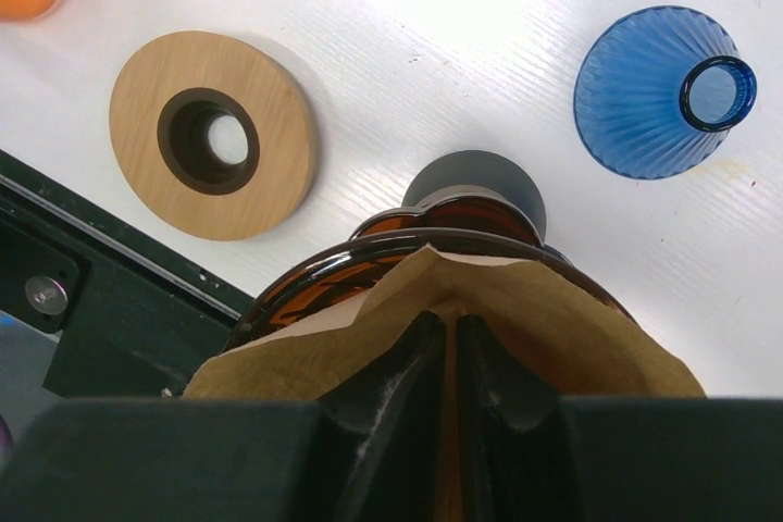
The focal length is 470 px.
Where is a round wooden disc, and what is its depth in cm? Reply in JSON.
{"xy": [197, 76], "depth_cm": 26.1}
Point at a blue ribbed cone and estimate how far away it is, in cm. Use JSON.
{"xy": [648, 57], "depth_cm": 23.3}
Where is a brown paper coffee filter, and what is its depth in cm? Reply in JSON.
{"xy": [606, 345], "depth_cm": 8.9}
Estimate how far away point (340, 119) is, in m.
0.288
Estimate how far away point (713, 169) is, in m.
0.281
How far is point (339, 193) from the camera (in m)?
0.303
